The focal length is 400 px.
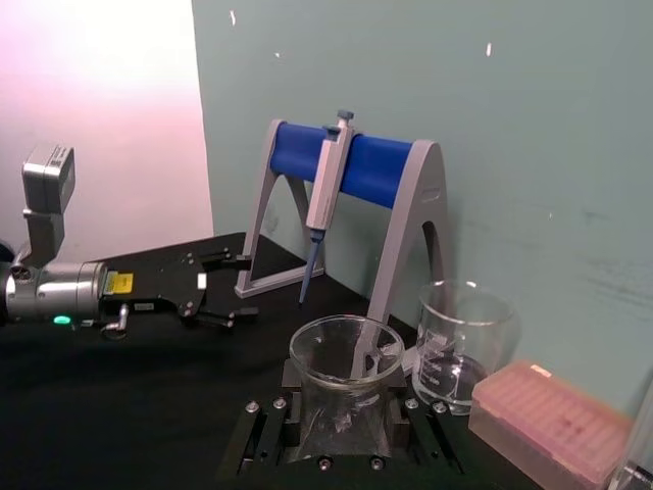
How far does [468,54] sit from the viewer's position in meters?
0.42

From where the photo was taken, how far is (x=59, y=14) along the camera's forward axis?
0.83m

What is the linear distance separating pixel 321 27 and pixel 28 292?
20.38 inches

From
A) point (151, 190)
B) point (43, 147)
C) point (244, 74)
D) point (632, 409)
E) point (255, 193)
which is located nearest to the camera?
point (43, 147)

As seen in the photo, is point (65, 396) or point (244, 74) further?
point (244, 74)

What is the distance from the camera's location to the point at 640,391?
1.175 ft

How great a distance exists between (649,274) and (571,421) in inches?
5.62

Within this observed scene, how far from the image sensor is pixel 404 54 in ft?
1.61

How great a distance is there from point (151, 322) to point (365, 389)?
19.92 inches

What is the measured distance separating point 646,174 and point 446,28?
0.25 metres

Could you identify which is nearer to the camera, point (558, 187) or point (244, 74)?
point (558, 187)

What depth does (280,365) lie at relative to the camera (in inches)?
19.29

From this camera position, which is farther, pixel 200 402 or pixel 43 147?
pixel 200 402

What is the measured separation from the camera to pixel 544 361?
0.43 meters

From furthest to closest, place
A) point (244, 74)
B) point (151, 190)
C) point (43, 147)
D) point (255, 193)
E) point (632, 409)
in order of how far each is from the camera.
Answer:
point (151, 190), point (244, 74), point (255, 193), point (632, 409), point (43, 147)

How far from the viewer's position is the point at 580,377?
0.40 meters

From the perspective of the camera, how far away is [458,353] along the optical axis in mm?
396

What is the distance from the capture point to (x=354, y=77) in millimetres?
573

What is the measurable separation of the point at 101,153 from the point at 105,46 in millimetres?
239

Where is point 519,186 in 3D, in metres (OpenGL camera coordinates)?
(0.201, 0.061, -0.411)

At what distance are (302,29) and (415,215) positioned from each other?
1.377 feet

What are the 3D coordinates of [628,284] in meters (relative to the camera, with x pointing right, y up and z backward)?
(0.267, -0.034, -0.349)

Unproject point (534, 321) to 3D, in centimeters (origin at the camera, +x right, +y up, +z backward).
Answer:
(22.5, -8.1, -42.8)
